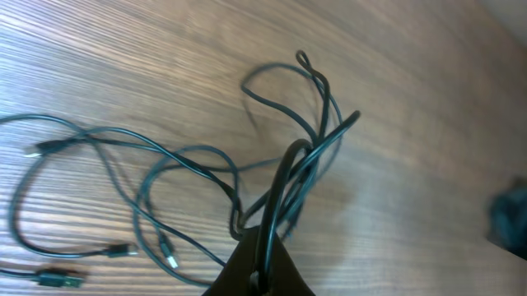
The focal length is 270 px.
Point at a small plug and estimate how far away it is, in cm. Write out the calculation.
Pixel: (165, 243)
Opposite edges: (161, 236), (177, 267)
Size in the image = sqrt((177 - 161)^2 + (267 - 236)^2) = 35 px
Physical size: about 3.5 cm
Depth = focal length * physical size / size in the image = 270 * 3.5 / 35 = 27.0 cm
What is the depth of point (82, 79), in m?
0.22
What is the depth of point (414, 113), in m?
0.45
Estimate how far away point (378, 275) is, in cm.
40.5
